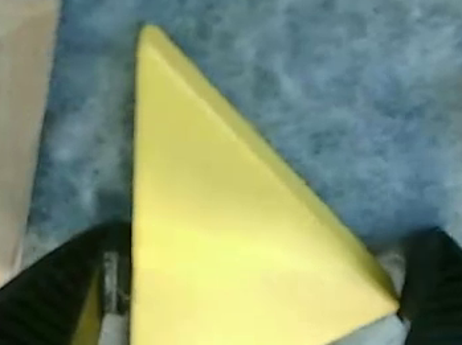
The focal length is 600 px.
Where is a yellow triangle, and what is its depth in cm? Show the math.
Location: (253, 278)
Endpoints: (134, 230), (351, 234)
Apparent size = √((351 - 134)² + (234 - 230)²) = 217 px
Real size ≈ 3.6 cm
Depth = focal length · real size / apparent size = 600 · 3.6 / 217 = 10.0 cm
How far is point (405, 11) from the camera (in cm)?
8.2
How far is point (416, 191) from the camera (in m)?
0.098
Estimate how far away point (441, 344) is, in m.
0.082
